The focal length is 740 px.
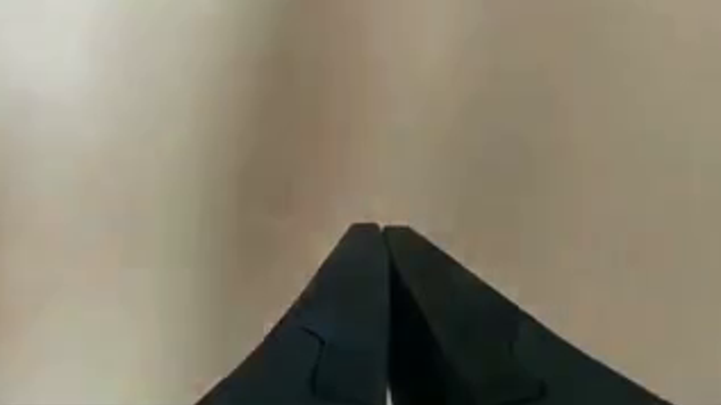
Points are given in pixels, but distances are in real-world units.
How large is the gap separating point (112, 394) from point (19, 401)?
0.059 feet

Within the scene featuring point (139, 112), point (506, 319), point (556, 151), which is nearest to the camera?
point (506, 319)

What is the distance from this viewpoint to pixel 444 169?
0.512 ft

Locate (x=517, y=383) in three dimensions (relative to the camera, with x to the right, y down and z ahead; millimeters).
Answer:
(13, 15, 65)

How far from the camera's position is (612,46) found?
16.0 cm

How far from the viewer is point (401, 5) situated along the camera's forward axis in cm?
14.6

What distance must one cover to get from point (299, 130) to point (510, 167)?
47 millimetres

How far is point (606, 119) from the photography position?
163mm

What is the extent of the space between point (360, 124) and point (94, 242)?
0.057 metres

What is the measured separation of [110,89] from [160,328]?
49mm

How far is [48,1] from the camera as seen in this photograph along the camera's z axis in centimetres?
12.9

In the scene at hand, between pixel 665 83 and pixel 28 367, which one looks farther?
pixel 665 83

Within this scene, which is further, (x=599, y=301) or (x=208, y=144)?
(x=599, y=301)

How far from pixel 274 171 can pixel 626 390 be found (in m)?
0.093

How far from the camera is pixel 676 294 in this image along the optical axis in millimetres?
177

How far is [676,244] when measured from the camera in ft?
0.572

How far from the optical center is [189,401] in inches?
6.03

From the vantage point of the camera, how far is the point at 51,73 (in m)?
0.132

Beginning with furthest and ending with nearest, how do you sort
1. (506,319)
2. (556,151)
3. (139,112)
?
(556,151), (139,112), (506,319)

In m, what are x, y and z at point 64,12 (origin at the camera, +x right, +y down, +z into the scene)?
(-0.055, -0.035, 0.130)

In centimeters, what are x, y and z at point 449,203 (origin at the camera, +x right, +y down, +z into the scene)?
(1.8, 0.0, 15.8)

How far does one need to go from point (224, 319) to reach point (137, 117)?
0.045 meters
